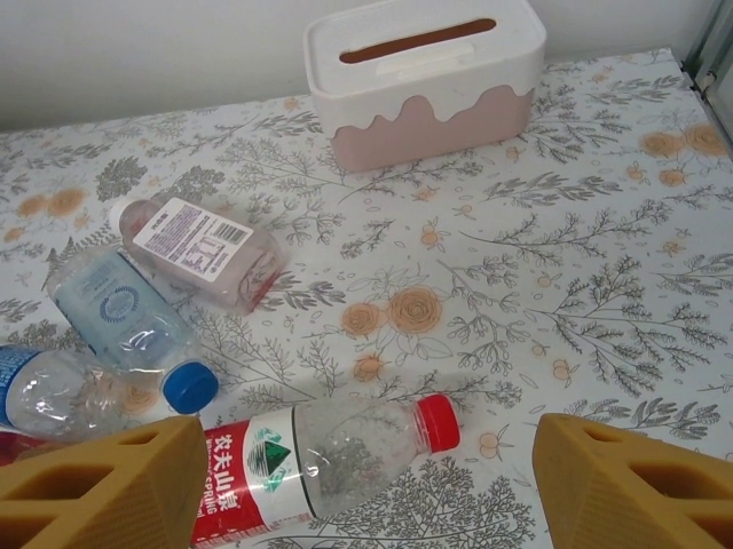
Along the viewing direction, how far away is point 40,41? No need to be exact. 50 cm
Determine the distance from point 505,506 to point 40,41. No need to be exact. 64 cm
Quick check: how far is point 717,389 from point 514,466? No need to be exact. 13 cm
For this image, is the camera closer to point 282,269 or not, when compared with point 41,92? True or false? true
Distance from point 282,269 to point 638,372? No need to be exact. 27 cm
What distance is point 514,466 from the camera at? No need to be exact. 27 cm
What's the camera depth reading for point 717,389? No need to be exact. 27 cm
